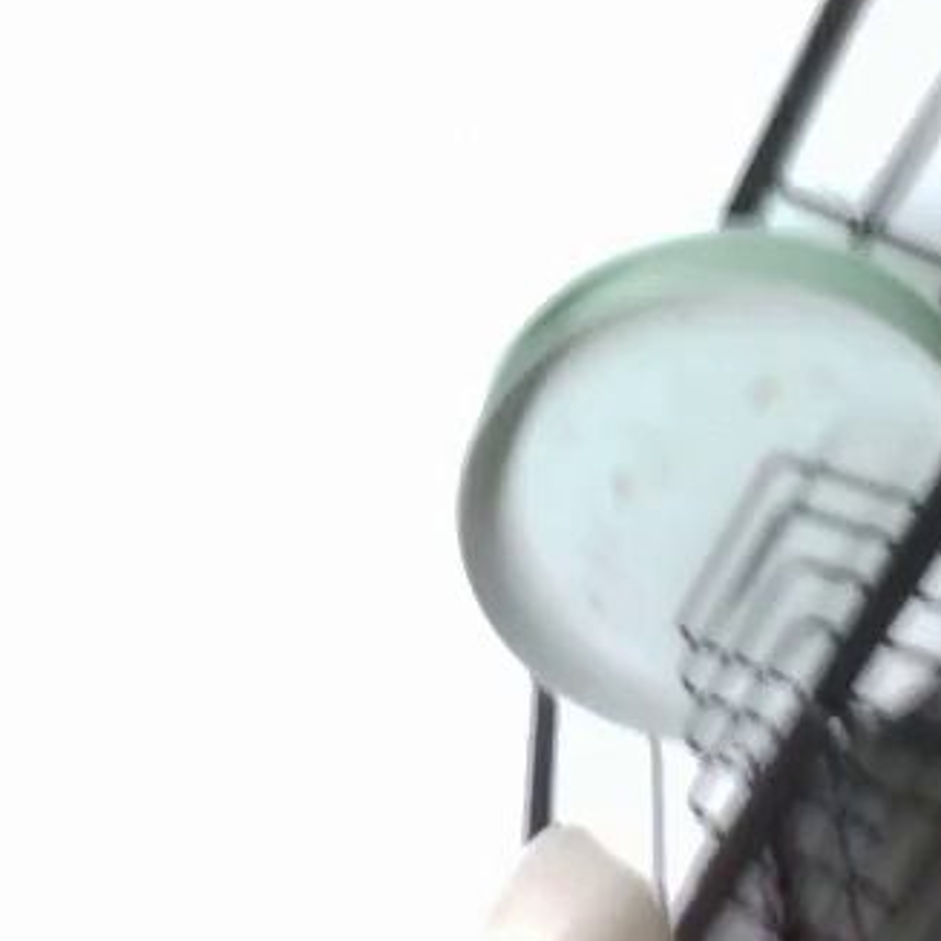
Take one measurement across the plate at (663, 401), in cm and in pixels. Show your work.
Physical span ≈ 18.7 cm
Opposite edges: (553, 691), (824, 247)
Apparent span = √((824 − 553)² + (691 − 247)²) = 520 px
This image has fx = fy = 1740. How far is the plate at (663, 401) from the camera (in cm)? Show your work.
Distance from the camera = focal length × physical span / apparent span = 1740 × 18.7 / 520 = 62.6 cm
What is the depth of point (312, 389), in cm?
72.8
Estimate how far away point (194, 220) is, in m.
0.688
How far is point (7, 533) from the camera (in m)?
0.764
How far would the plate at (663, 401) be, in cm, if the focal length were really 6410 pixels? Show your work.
Distance from the camera = focal length × physical span / apparent span = 6410 × 18.7 / 520 = 230.5 cm
